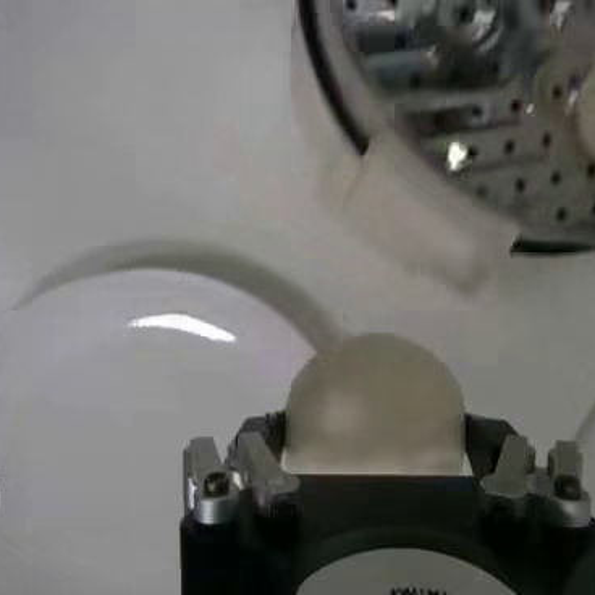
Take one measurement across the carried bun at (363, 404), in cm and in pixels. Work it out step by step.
Physical span ≈ 7.5 cm
Opposite edges: (286, 404), (463, 404)
Apparent span = 463 − 286 = 177 px
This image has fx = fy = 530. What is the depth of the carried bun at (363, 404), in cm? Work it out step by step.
Depth = focal length × physical span / apparent span = 530 × 7.5 / 177 = 22.5 cm
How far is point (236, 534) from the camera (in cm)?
13.5
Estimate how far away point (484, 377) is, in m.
0.468
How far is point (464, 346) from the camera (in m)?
0.463
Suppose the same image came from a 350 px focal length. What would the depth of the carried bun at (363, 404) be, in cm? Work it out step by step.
Depth = focal length × physical span / apparent span = 350 × 7.5 / 177 = 14.8 cm
